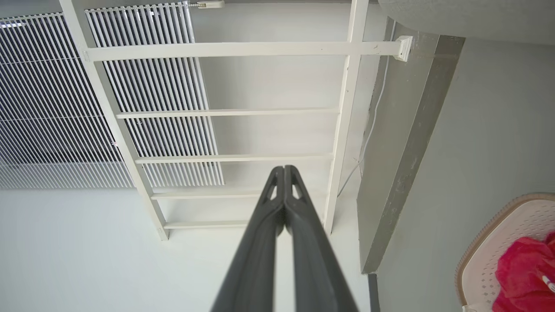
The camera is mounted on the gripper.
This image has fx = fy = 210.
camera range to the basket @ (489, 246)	33.9 centimeters
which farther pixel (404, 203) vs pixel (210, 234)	pixel (210, 234)
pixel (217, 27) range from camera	82.6 centimeters
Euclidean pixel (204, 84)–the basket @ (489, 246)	85.3 centimeters
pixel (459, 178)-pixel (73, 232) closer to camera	pixel (459, 178)
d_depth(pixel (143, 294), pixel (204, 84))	24.3 centimeters
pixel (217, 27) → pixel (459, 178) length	95.3 centimeters
